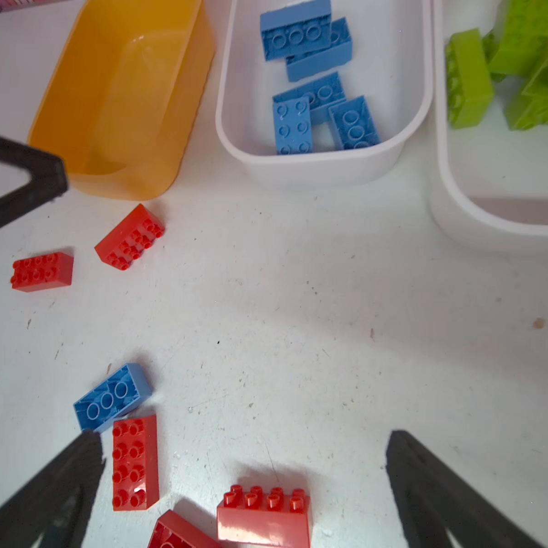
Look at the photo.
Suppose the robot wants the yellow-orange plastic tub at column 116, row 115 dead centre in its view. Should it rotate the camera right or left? left
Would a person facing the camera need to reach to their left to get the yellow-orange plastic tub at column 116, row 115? no
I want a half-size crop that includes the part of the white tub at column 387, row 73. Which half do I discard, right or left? left
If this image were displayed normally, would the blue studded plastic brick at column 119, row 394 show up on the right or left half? left
